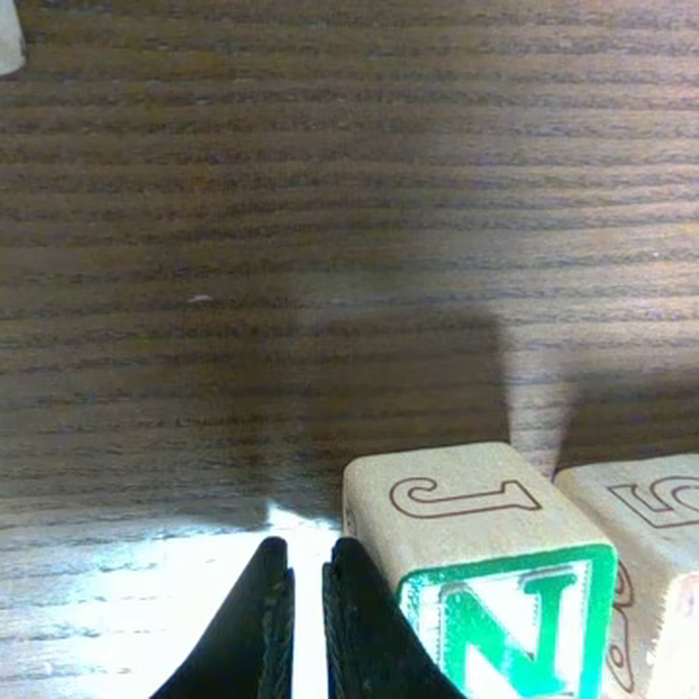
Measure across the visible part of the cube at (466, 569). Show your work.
Actual size ≈ 3.0 cm
Endpoints: (381, 568), (612, 572)
Size in the image = √((612 − 381)² + (572 − 568)²) = 231 px
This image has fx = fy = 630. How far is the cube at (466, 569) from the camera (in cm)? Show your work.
Distance = focal length × actual size / size in the image = 630 × 3.0 / 231 = 8.2 cm
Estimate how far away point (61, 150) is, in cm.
8.3
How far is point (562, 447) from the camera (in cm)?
10.9
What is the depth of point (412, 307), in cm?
9.7
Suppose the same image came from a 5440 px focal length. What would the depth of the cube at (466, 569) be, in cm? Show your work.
Distance = focal length × actual size / size in the image = 5440 × 3.0 / 231 = 70.6 cm
